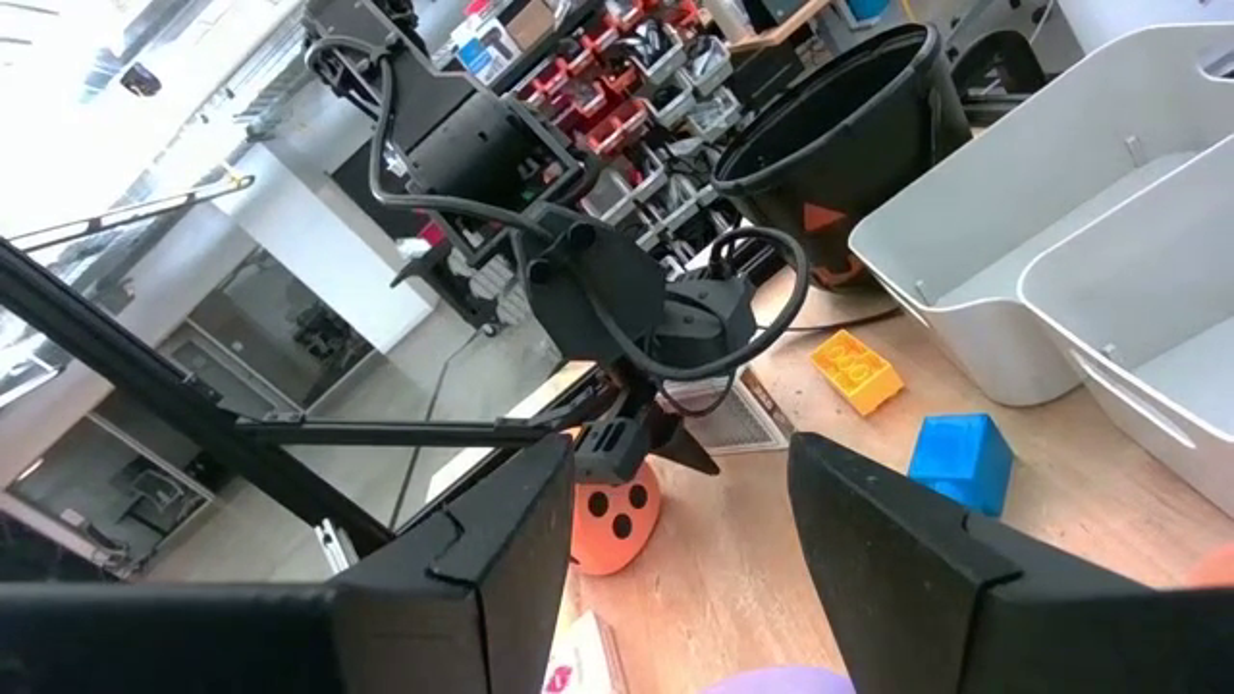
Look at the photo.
Tell me how wide the small yellow-orange block is. A rough figure will do. -> 0.03 m
